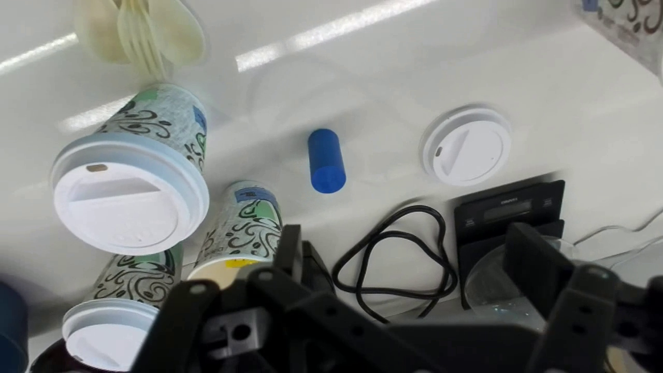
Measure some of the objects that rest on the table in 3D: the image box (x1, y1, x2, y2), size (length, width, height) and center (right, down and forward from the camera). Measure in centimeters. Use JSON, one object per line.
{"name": "blue cylinder", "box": [308, 129, 347, 194], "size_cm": [2.8, 2.7, 6.0], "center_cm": [-0.5, -2.5, 33.4]}

